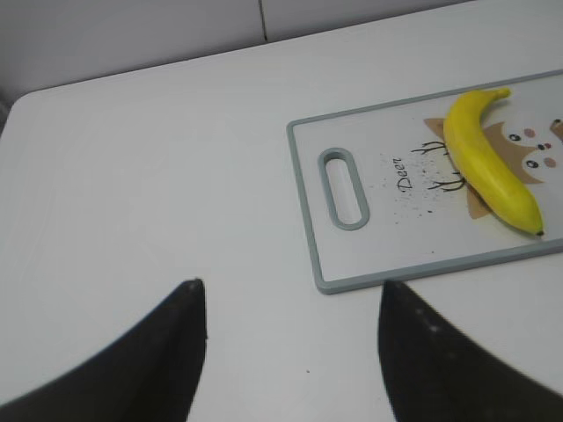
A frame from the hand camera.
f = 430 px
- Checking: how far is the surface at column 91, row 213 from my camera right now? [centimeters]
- roughly 49.0cm
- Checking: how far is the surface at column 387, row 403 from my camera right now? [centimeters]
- roughly 34.0cm
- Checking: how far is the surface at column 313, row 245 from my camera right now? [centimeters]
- roughly 42.2cm
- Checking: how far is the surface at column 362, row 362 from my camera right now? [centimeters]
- roughly 36.0cm
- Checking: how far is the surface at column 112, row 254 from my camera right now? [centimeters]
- roughly 45.4cm
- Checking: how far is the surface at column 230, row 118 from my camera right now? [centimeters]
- roughly 55.3cm
